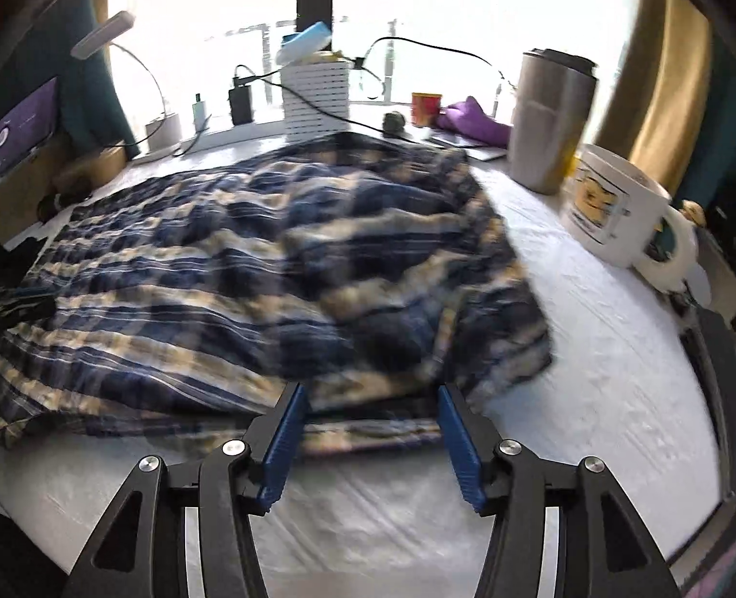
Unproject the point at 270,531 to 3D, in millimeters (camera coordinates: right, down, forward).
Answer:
(-37, 85, 80)

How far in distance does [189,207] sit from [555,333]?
0.863 ft

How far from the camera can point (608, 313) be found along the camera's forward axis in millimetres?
149

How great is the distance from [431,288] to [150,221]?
0.793ft

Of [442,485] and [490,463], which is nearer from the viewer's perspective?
[490,463]

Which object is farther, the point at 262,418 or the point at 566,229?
the point at 566,229

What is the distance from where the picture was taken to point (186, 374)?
0.109 meters

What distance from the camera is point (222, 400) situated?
0.106 meters

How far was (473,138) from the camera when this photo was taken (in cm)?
34.1

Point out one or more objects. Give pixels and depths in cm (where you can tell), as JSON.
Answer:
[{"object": "steel tumbler", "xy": [549, 124], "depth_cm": 20.9}, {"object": "lit screen", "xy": [22, 124]}, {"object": "white mug", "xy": [616, 207], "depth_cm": 15.8}]

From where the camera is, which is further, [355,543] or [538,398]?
[538,398]

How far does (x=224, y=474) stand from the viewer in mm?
59

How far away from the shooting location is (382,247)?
140 mm

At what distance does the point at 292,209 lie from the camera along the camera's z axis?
0.531 ft

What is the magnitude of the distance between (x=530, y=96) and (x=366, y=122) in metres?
0.277

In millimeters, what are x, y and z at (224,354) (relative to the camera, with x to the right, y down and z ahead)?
(-64, 24, 121)

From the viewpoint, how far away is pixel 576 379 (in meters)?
0.121

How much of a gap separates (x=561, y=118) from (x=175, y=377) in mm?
348
